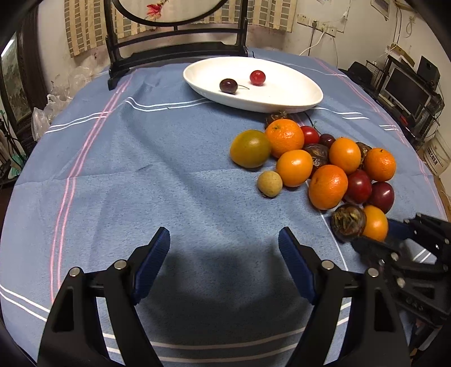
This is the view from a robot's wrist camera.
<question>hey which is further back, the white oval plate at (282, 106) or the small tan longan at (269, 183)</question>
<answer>The white oval plate.</answer>
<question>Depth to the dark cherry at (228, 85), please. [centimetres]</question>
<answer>~23.6 centimetres.</answer>
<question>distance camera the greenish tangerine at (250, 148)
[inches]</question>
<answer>~6.1 inches.</answer>
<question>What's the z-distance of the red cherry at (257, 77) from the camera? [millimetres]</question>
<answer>~271 millimetres.</answer>
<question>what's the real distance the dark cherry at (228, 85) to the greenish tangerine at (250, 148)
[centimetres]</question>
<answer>~14.4 centimetres.</answer>
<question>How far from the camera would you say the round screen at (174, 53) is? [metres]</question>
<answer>~0.338 metres.</answer>
